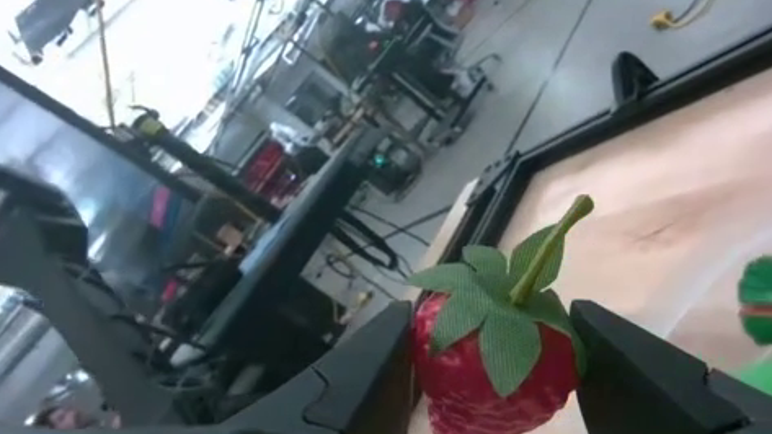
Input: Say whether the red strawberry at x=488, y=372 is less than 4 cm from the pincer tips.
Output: Yep
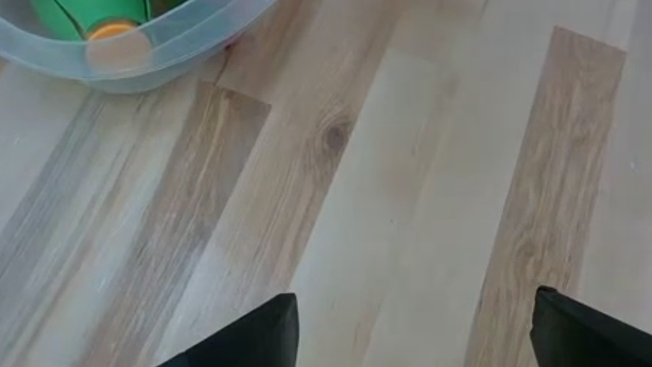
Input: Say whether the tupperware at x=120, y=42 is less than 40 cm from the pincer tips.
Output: Yep
